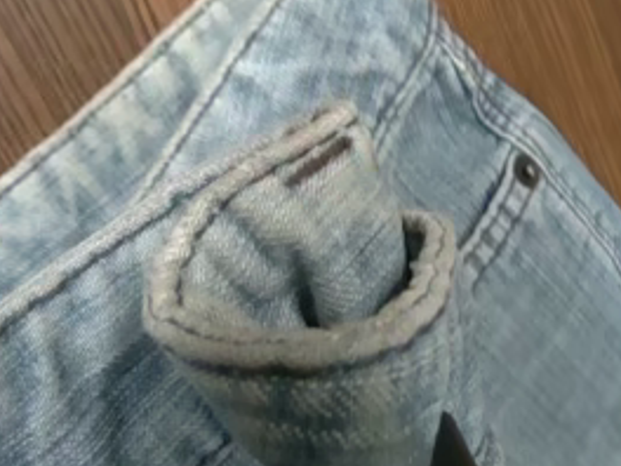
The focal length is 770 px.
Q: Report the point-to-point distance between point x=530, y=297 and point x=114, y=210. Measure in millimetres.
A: 124 mm
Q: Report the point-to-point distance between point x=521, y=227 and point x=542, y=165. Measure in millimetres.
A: 21 mm
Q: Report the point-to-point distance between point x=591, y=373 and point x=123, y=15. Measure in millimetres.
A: 173 mm
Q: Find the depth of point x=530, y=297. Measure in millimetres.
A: 225 mm
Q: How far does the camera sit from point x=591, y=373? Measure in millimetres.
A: 237 mm
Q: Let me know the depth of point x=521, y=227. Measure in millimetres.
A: 223 mm
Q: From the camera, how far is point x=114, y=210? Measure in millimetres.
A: 167 mm
